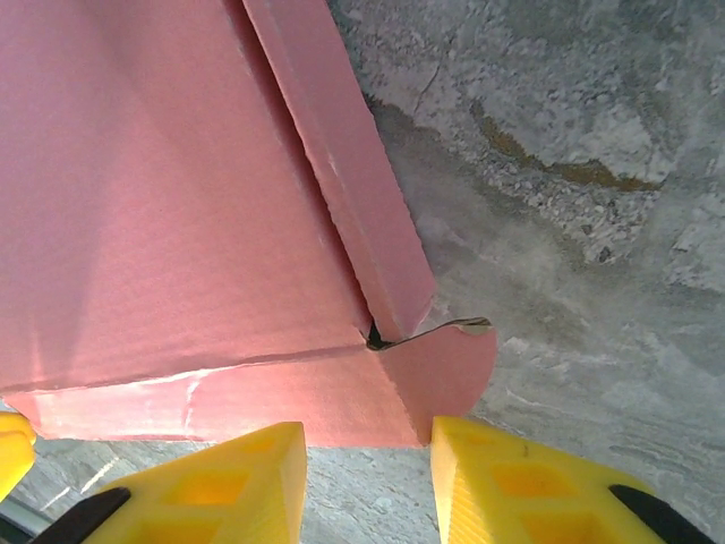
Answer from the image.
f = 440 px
Which has the larger distance to the camera, the spot at pixel (x=530, y=212) or the spot at pixel (x=152, y=421)? Answer in a sentence.
Answer: For the spot at pixel (x=530, y=212) versus the spot at pixel (x=152, y=421), the deeper object is the spot at pixel (x=152, y=421).
Could you work out the distance between the spot at pixel (x=701, y=307) and the spot at pixel (x=593, y=186)? [cm] Reply in plain English.
Answer: Straight-line distance, the spot at pixel (x=701, y=307) to the spot at pixel (x=593, y=186): 3.4 cm.
Tell me the distance from the viewpoint to the spot at pixel (x=640, y=432). [cm] Answer in a sentence.
Answer: The distance from the camera to the spot at pixel (x=640, y=432) is 10.6 cm.
What's the range from the camera to the spot at pixel (x=295, y=141)? [cm] Answer in a sentence.
Answer: The spot at pixel (x=295, y=141) lies at roughly 8.6 cm from the camera.
Distance of the spot at pixel (x=399, y=431) from the lens? [cm] Tell me briefly.
Answer: The spot at pixel (x=399, y=431) sits 10.1 cm from the camera.
